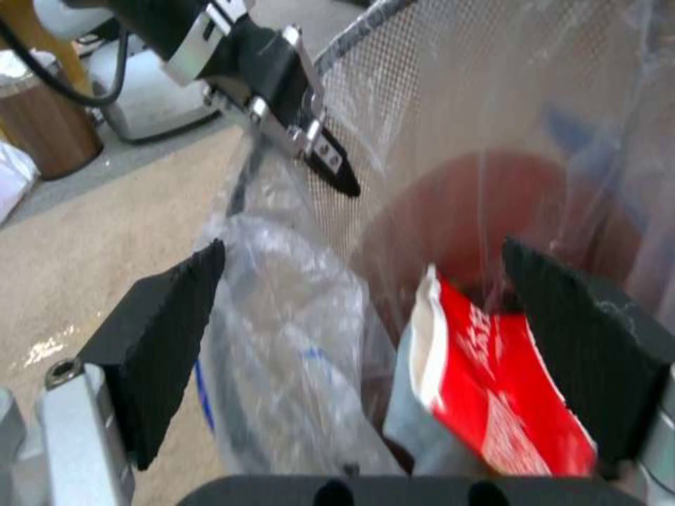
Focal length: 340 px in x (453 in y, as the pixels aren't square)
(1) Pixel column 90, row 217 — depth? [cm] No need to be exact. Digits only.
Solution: 102
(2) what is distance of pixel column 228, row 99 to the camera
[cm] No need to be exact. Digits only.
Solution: 21
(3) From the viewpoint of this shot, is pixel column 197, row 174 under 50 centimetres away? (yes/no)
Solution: no
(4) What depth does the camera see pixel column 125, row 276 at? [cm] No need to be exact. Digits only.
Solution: 80
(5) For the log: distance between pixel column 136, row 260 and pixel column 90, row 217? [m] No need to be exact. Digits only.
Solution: 0.32
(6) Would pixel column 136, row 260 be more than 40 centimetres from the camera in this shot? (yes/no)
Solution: yes
